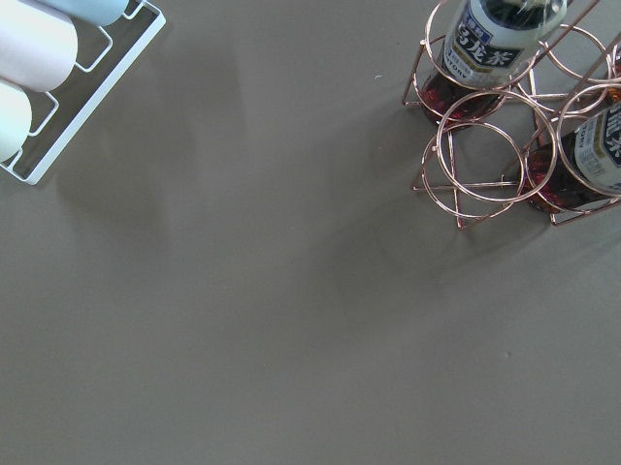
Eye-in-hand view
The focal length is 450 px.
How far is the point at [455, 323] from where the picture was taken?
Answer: Looks like 41.7 centimeters.
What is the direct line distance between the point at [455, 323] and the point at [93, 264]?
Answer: I get 35.3 centimeters.
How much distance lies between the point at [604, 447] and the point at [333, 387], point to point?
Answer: Around 24.2 centimeters.
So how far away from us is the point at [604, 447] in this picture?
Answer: It's about 39.2 centimeters away.
